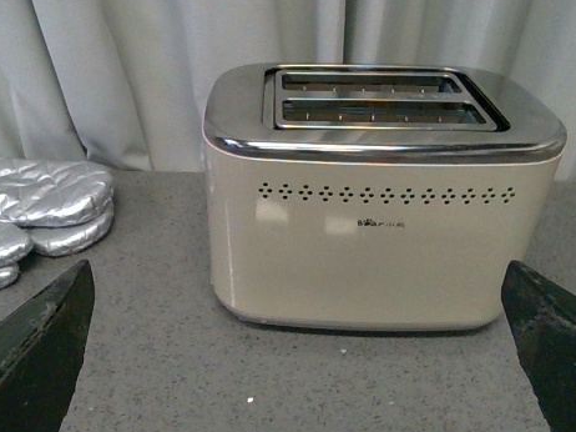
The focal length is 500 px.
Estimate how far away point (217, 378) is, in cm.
37.2
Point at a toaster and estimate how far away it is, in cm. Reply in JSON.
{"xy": [378, 192], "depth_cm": 32.5}
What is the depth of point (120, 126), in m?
0.59
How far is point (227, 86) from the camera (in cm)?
39.0
